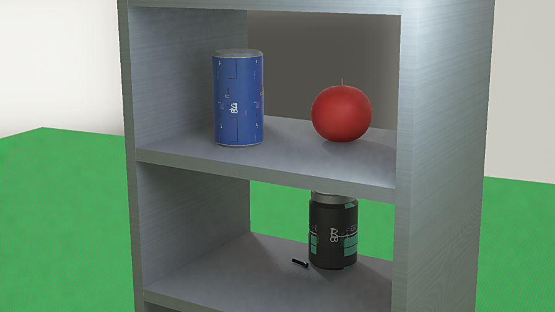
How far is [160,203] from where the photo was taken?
104.0 cm

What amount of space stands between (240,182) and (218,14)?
27.1 cm

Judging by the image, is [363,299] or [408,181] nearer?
[408,181]

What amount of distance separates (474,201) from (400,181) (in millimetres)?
247

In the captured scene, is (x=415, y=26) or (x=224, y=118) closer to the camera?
(x=415, y=26)

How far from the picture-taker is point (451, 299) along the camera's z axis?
0.966 metres

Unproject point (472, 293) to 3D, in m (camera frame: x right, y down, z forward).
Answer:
(0.270, 0.190, 1.046)

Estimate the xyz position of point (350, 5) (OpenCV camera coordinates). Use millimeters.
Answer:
(76, -155, 779)

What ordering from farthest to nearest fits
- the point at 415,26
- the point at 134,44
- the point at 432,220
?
the point at 134,44 → the point at 432,220 → the point at 415,26

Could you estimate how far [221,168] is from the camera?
91.5 centimetres

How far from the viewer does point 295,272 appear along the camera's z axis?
1.085 meters

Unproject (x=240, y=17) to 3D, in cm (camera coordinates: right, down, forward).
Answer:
(-5.6, -21.1, 114.9)

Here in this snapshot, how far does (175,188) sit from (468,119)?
0.412 m

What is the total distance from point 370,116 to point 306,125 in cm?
14.3

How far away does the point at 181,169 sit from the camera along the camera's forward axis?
3.516 ft

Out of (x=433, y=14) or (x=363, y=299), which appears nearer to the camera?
(x=433, y=14)

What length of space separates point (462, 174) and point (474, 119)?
0.072 meters

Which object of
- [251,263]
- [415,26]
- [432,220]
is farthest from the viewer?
[251,263]

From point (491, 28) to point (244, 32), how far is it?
38.1 centimetres

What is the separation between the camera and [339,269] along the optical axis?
109.0cm

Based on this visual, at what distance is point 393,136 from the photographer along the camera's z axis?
1.037 meters

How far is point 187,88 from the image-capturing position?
106.0 centimetres

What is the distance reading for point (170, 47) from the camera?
1.016 m
